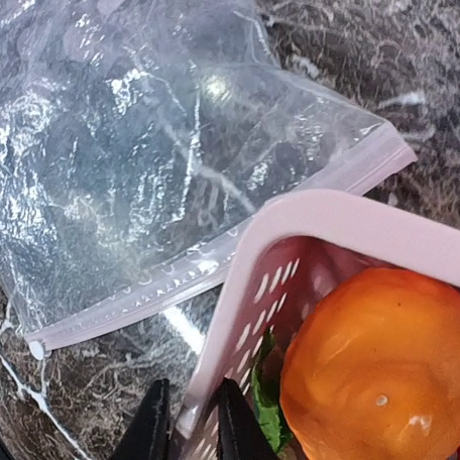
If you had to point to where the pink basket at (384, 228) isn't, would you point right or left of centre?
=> Left
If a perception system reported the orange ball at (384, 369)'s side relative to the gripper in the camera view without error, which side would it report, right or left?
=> Right
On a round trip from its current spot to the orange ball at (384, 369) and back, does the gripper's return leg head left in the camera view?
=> Yes
